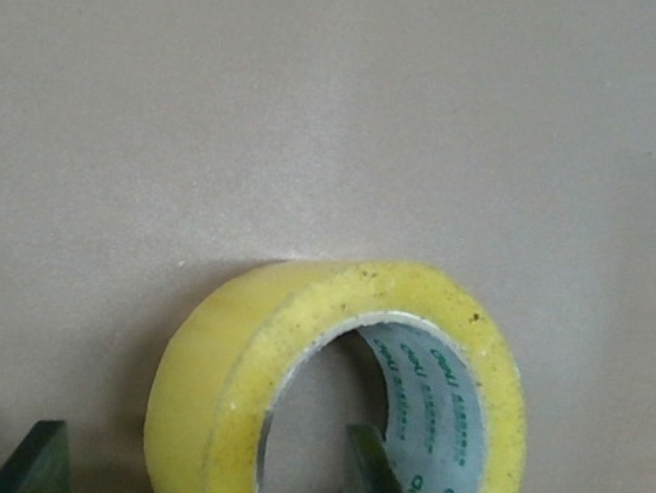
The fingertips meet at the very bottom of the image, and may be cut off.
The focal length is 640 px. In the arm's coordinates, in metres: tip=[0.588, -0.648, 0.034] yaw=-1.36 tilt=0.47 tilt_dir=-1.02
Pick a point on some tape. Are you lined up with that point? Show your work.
Tape: at (456, 404)
Where the gripper would land: (206, 472)
Offset right in the image ≈ 0.083 m
Offset up in the image ≈ 0.009 m
Image right, in the arm's axes = (cos(yaw), sin(yaw)) = (cos(-1.36), sin(-1.36)) = (0.209, -0.978)
Image up, in the arm's axes = (-sin(yaw), cos(yaw)) = (0.978, 0.209)
Move = offset right × image right + offset up × image up = 0.083 × (0.209, -0.978) + 0.009 × (0.978, 0.209) = (0.026, -0.079) m
Goal = tip + move = (0.588, -0.648) + (0.026, -0.079) = (0.614, -0.727) m
Length of the move = √(0.026² + (-0.079)²) = 0.083 m
Lined up (within 0.02 m)? 0.083 ≥ 0.02, so no
